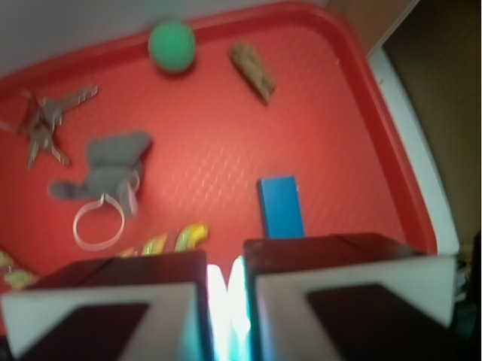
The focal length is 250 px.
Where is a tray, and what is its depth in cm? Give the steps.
Pixel: (325, 131)
Edge pixels: (192, 21), (220, 267)
Size in pixels = √((220 - 192)² + (267 - 21)²) = 248 px
Real size ≈ 22.9 cm
Depth = focal length × real size / size in pixels = 250 × 22.9 / 248 = 23.1 cm
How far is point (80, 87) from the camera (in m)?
0.231
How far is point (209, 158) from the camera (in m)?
0.221
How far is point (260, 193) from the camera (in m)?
0.209
